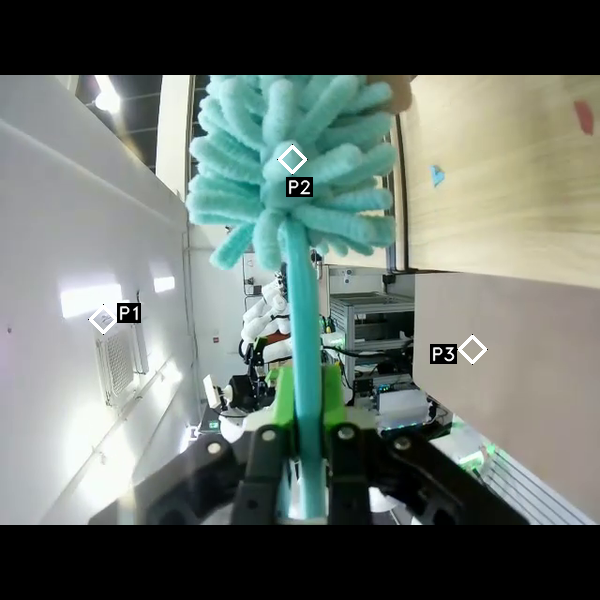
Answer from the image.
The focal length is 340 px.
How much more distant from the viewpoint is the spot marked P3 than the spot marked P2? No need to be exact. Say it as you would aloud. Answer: Sixty-three centimetres.
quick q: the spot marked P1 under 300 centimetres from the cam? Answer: Yes.
